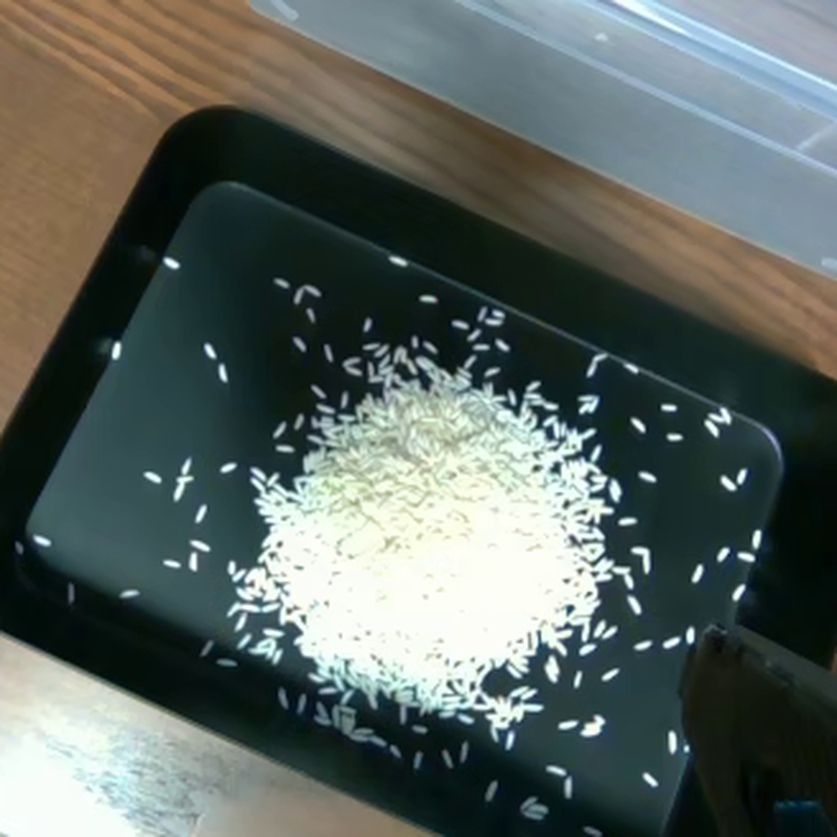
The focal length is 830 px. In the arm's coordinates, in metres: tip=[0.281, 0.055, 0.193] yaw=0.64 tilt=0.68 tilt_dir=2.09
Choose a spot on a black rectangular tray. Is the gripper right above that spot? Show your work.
Black rectangular tray: pixel (253, 202)
Going straight down, the gripper lands at: (237, 595)
Error right in the image: about 0.003 m
Error up in the image: about 0.146 m
Image right, in the arm's axes = (cos(yaw), sin(yaw)) = (cos(0.64), sin(0.64)) = (0.802, 0.597)
Image up, in the arm's axes = (-sin(yaw), cos(yaw)) = (-0.597, 0.802)
Move = error right * image right + error up * image up = 0.003 * (0.802, 0.597) + 0.146 * (-0.597, 0.802) = (-0.085, 0.119) m
Goal = tip + move = (0.281, 0.055) + (-0.085, 0.119) = (0.196, 0.174) m
Distance to move = sqrt((-0.085)^2 + 0.119^2) = 0.146 m
Lined up (within 0.02 m)? 0.146 >= 0.02, so no
